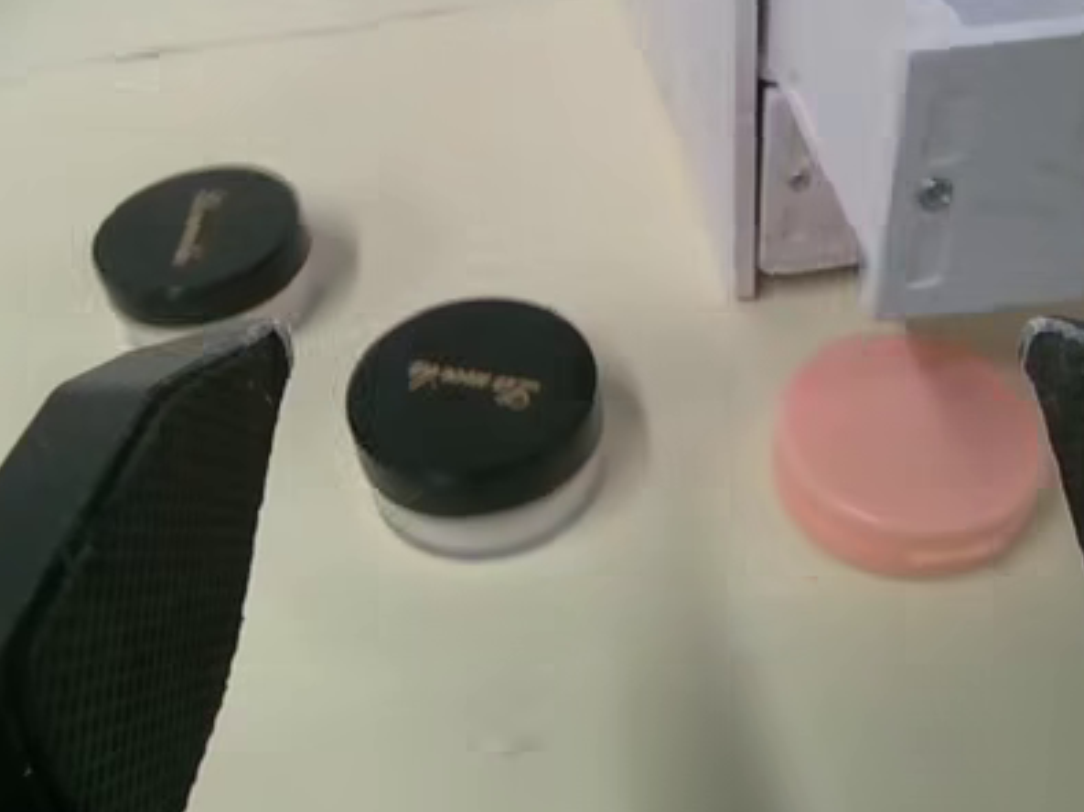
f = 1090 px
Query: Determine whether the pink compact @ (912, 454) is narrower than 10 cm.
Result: Yes.
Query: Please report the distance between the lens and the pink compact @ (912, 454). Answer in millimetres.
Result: 218
